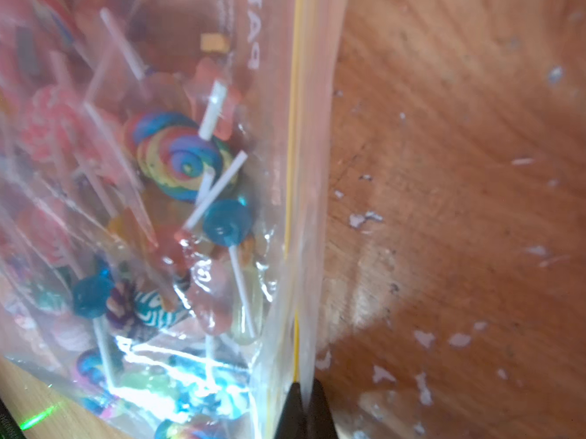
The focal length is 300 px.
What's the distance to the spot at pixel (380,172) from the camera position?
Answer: Around 74 mm.
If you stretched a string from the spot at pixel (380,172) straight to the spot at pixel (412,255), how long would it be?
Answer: Around 21 mm, point to point.
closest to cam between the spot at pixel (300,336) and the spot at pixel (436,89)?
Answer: The spot at pixel (436,89) is in front.
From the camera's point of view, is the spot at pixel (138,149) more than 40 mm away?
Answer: yes
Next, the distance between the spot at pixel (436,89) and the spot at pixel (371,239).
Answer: It comes to 36 mm.
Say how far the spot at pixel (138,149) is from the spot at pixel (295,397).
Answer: They're about 80 mm apart.
